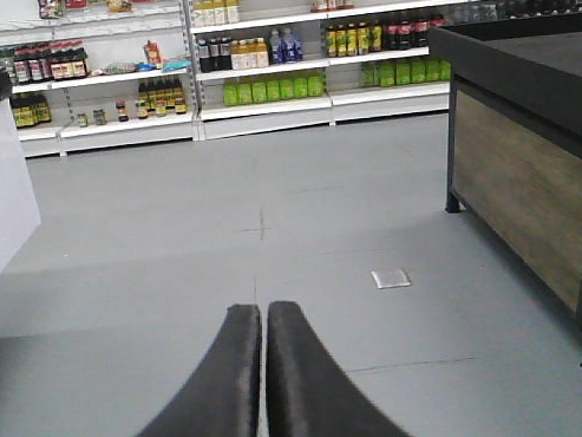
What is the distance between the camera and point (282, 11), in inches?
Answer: 154.1 inches from the camera.
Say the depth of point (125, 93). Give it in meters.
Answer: About 4.014 meters from the camera.
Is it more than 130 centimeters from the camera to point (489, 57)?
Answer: yes
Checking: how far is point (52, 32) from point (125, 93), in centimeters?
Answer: Looks like 62.1 centimeters.
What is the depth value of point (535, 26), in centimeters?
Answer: 221.8 centimeters.
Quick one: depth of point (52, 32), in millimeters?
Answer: The camera is 3865 millimeters from point (52, 32).
